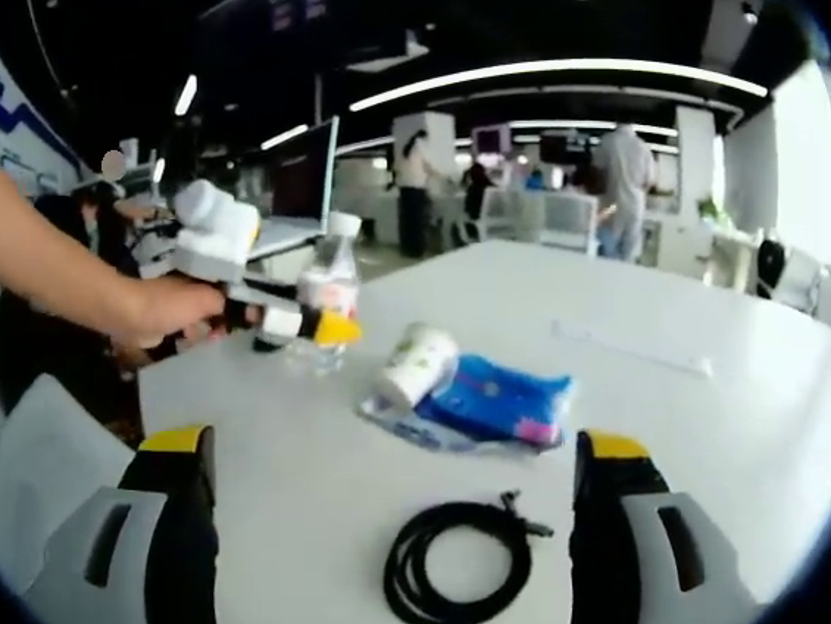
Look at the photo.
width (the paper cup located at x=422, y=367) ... 7 centimetres
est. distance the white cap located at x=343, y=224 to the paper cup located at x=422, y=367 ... 16 centimetres
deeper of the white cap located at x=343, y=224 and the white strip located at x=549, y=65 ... the white strip
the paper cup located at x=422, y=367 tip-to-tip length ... 10 centimetres
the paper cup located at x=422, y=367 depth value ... 32 centimetres
